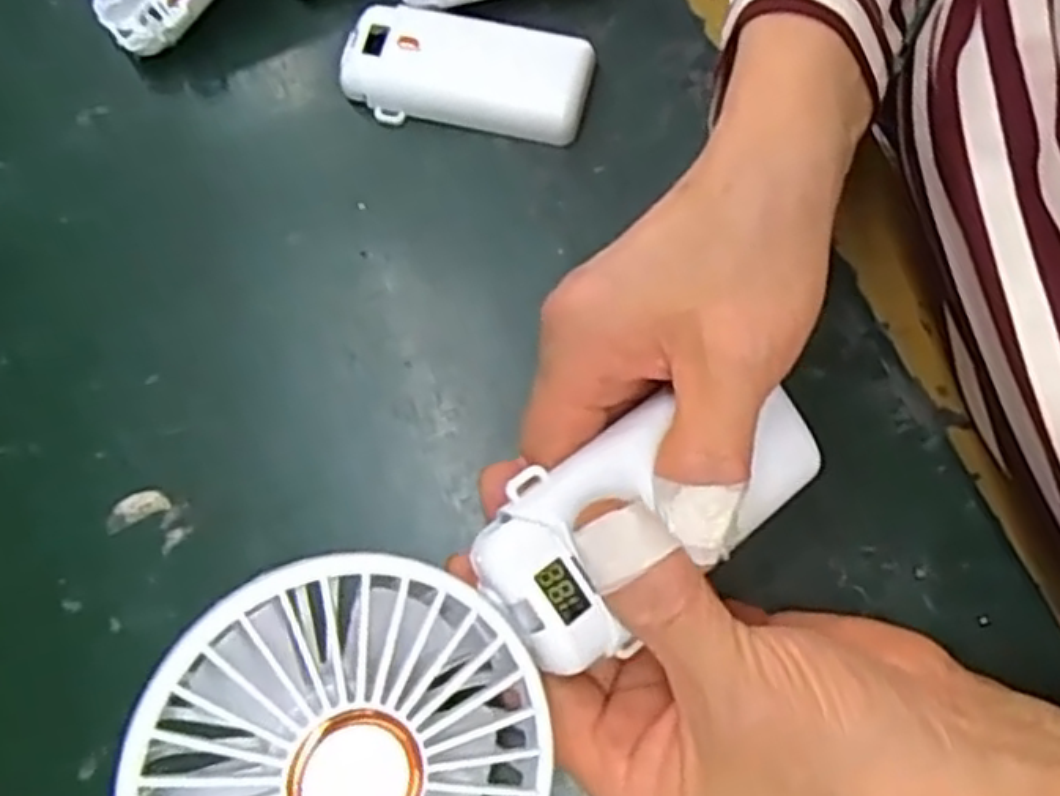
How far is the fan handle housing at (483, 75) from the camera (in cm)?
36.3
